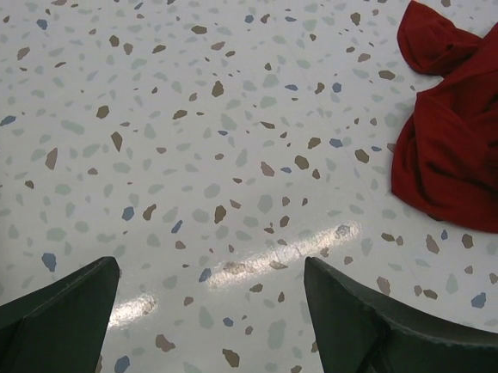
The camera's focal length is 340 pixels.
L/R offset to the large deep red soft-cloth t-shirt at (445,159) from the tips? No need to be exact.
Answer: Right 231 mm.
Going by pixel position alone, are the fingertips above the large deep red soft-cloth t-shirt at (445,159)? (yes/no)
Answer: No.
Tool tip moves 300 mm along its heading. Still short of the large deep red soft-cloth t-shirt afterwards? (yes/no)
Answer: No.
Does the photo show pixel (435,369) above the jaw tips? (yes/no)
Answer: No.
